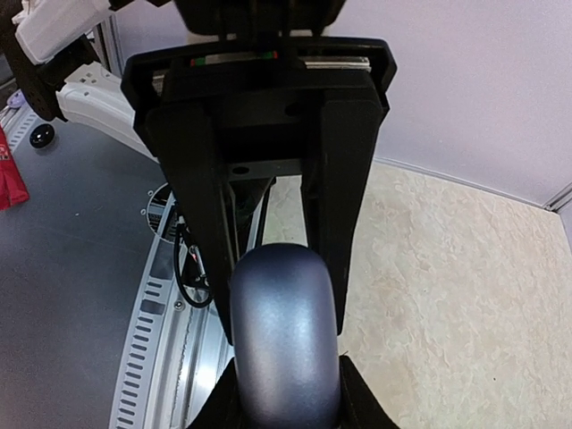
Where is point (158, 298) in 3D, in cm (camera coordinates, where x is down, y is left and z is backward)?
(10.0, 15.0, -32.5)

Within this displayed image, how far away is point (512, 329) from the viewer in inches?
14.79

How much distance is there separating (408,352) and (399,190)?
252mm

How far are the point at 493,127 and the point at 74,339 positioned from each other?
71.1 centimetres

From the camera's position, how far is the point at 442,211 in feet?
1.537

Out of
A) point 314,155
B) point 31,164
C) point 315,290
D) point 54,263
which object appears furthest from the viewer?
point 31,164

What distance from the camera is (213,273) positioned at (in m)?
0.091

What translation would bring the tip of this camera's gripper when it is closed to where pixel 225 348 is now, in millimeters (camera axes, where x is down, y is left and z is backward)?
(97, 70, -219)

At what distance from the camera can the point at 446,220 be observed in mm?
459

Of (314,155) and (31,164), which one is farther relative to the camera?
(31,164)

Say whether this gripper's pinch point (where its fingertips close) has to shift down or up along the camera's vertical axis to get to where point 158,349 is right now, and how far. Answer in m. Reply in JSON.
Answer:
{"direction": "down", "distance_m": 0.098}

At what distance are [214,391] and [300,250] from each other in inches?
1.77

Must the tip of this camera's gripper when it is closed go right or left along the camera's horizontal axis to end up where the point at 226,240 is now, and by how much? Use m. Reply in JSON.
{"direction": "left", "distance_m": 0.019}

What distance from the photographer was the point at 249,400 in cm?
6.5

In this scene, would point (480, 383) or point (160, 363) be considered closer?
point (160, 363)

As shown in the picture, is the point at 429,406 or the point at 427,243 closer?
the point at 429,406

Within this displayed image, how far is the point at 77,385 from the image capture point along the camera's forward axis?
0.823 ft

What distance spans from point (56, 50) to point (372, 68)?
0.299 meters

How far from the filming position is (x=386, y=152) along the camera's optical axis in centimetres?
54.2

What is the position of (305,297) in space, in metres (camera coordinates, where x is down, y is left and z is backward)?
(0.020, -0.004, -0.071)

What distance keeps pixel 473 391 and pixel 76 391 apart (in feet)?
1.658

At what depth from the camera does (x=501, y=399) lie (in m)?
0.314

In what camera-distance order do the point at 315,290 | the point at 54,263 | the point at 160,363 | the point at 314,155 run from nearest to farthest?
1. the point at 315,290
2. the point at 314,155
3. the point at 160,363
4. the point at 54,263

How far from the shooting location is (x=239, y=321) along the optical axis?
72mm

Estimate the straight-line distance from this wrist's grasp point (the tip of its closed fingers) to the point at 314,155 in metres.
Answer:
0.073

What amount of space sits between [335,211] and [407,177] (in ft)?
1.469

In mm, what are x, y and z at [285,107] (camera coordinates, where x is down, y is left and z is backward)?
(-34, 1, -95)
